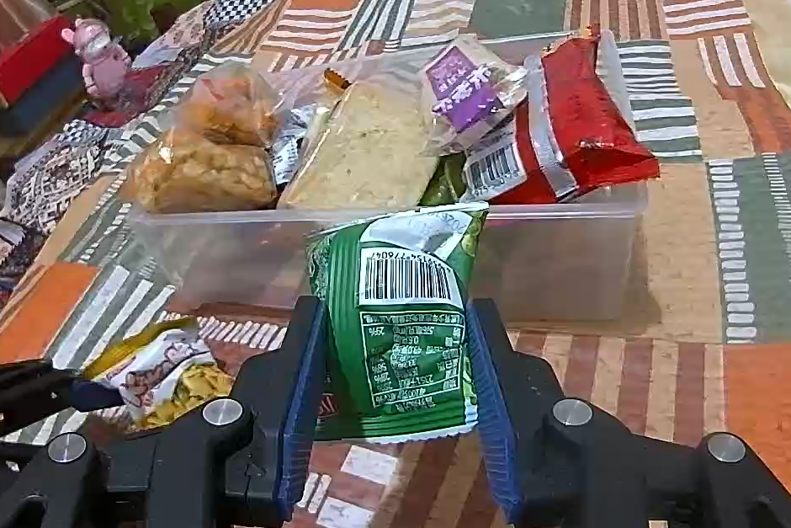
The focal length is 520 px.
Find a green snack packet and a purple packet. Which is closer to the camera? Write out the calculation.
Green snack packet: at (406, 322), depth ≈ 11.2 cm
Purple packet: at (465, 90), depth ≈ 20.9 cm
Compare the depths: 11.2 < 20.9
Closer to the camera: green snack packet
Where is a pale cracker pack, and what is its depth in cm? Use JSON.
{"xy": [364, 153], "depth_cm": 23.7}
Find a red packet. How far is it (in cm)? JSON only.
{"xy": [575, 128], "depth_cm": 18.6}
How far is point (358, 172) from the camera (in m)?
0.234
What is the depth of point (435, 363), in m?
0.109
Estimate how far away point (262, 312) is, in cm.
27.4
